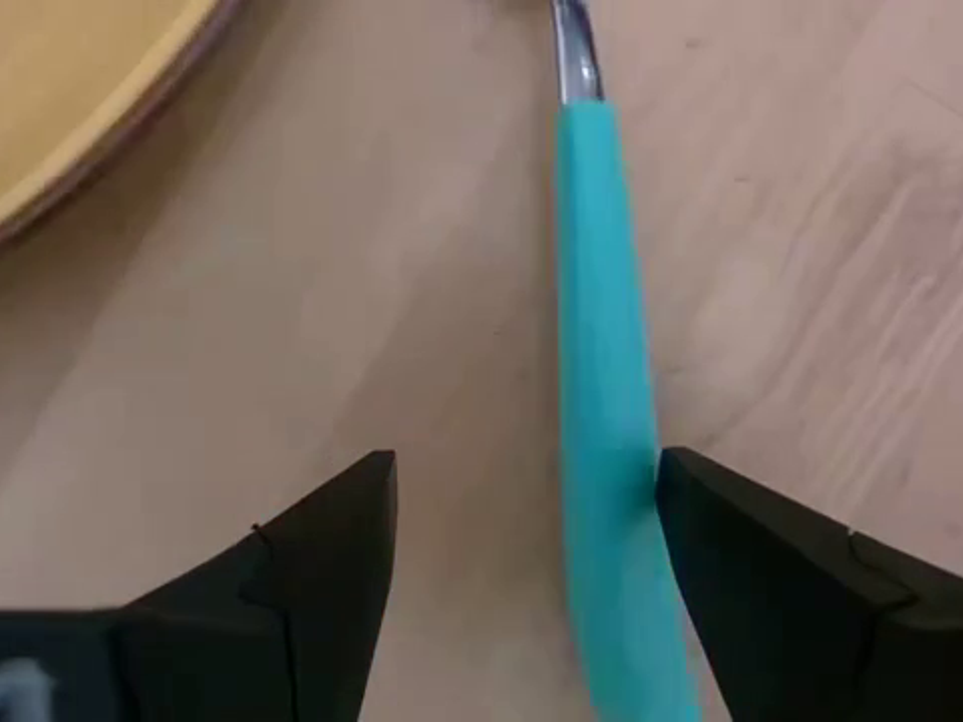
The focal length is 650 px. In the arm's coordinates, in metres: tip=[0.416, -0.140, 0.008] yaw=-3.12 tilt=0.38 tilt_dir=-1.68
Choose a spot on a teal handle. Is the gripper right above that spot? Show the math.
Teal handle: pixel (624, 600)
Where the gripper would land: (517, 465)
Gap right in the picture: about 0.017 m
Gap up in the picture: about -0.021 m
Picture right, in the arm's axes = (cos(yaw), sin(yaw)) = (cos(-3.12), sin(-3.12)) = (-1.000, -0.022)
Picture up, in the arm's axes = (-sin(yaw), cos(yaw)) = (0.022, -1.000)
Move = gap right * picture right + gap up * picture up = 0.017 * (-1.000, -0.022) + (-0.021) * (0.022, -1.000) = (-0.017, 0.021) m
Goal = tip + move = (0.416, -0.140) + (-0.017, 0.021) = (0.399, -0.119) m
Length of the move = sqrt((-0.017)^2 + 0.021^2) = 0.027 m
Lined up (within 0.02 m)? 0.027 >= 0.02, so no
